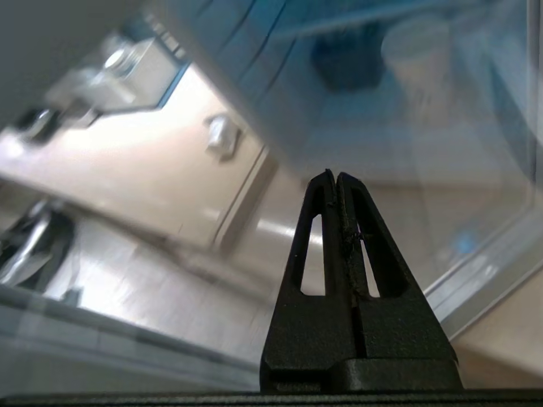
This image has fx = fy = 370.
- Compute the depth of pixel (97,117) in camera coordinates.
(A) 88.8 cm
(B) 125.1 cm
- (B) 125.1 cm
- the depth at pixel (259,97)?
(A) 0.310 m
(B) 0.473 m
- (B) 0.473 m
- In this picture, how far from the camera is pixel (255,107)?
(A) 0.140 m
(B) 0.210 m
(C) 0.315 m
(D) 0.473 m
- (D) 0.473 m
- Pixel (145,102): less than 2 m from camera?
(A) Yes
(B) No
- (A) Yes
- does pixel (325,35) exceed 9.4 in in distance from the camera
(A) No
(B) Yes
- (B) Yes
